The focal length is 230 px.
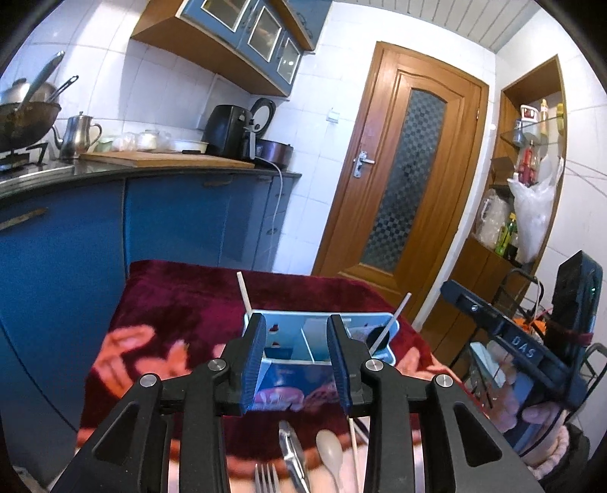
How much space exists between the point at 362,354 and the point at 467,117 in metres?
1.761

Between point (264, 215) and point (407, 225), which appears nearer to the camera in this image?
point (264, 215)

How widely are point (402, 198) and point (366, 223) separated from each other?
0.297m

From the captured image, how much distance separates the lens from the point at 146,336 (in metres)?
0.267

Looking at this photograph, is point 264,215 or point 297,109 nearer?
point 264,215

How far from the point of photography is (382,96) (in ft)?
3.841

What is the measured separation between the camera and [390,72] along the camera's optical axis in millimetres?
1089

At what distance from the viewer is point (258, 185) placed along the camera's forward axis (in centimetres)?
104.7

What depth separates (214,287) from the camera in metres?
0.430

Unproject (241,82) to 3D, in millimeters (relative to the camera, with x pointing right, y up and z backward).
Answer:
(-355, 1105, -1128)

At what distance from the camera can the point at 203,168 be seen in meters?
0.609

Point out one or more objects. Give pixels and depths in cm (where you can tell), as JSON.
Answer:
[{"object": "metal utensil", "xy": [292, 451], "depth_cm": 18.5}, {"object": "dark red blanket", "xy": [170, 303], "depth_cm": 34.5}, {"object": "beige spoon", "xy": [330, 451], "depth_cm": 18.9}, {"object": "metal fork", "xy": [267, 478]}, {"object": "light blue divided organizer box", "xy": [280, 376], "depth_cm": 19.0}, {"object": "loose chopstick", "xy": [354, 447], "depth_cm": 19.7}]

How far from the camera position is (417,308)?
155.4 centimetres

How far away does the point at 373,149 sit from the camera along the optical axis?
1.312 m

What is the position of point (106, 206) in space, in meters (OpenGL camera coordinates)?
(-0.408, 0.112, -0.367)

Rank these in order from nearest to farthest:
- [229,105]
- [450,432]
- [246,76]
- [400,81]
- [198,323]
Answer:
[450,432] < [198,323] < [229,105] < [246,76] < [400,81]

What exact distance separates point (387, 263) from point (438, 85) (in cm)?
133.6

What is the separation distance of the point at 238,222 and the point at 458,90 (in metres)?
1.664
